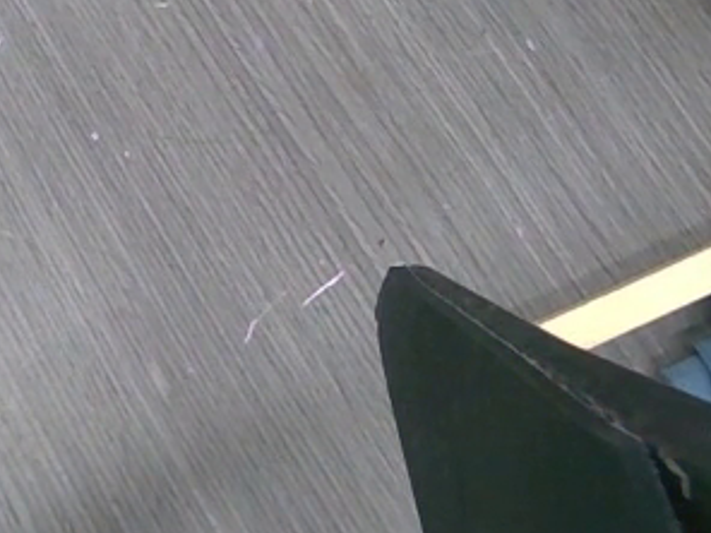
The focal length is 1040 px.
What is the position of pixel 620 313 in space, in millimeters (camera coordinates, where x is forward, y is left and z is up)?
(331, -73, -12)

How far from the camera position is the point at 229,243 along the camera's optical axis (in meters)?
0.326

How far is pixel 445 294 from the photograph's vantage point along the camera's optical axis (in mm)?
135

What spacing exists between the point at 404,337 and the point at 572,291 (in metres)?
0.216

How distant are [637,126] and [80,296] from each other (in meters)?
0.192

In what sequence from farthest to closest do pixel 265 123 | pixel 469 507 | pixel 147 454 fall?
1. pixel 265 123
2. pixel 147 454
3. pixel 469 507

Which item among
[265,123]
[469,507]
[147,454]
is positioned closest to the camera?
[469,507]

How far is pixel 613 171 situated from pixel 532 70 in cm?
4.2

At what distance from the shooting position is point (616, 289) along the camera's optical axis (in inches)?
13.50

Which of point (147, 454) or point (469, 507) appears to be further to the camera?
point (147, 454)

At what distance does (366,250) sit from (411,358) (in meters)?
0.194

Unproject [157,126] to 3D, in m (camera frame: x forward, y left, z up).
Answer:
(0.327, 0.063, 0.045)

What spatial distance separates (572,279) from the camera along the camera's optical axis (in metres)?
0.354

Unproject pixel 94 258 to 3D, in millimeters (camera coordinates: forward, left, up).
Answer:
(314, 80, 2)

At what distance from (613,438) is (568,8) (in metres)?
0.302

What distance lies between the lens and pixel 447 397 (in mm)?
131

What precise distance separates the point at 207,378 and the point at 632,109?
169 millimetres

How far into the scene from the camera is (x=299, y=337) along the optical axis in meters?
0.327

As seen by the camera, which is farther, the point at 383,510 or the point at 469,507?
the point at 383,510

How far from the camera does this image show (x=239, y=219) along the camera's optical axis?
12.94 inches

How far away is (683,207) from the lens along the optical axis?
369 mm

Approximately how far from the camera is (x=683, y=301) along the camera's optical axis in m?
0.337
